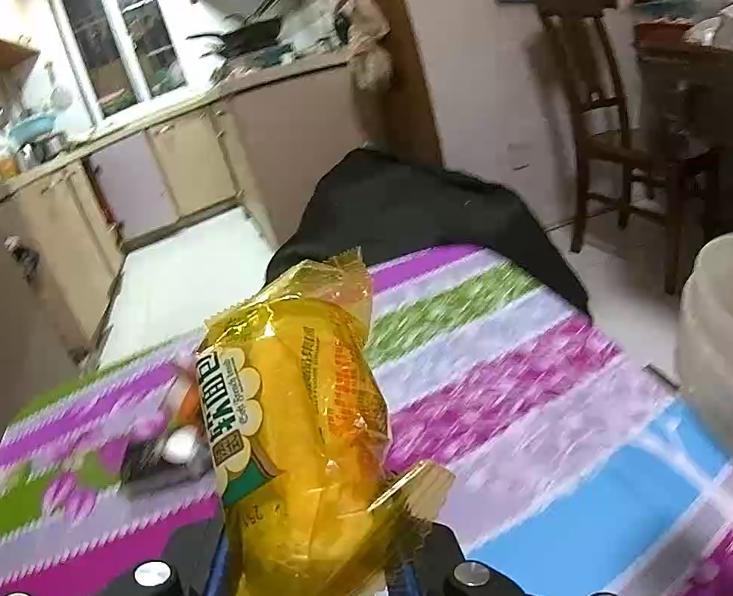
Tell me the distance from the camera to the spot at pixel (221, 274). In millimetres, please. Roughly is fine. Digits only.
2062
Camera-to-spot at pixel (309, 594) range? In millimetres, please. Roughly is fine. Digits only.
70
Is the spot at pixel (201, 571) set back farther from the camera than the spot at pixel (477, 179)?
no
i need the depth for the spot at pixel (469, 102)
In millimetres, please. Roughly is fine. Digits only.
1403
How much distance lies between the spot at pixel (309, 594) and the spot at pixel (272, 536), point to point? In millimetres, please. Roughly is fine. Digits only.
13
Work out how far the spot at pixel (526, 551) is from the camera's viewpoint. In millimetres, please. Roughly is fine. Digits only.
197
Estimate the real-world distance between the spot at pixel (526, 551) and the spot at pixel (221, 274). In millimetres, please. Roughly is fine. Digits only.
2022
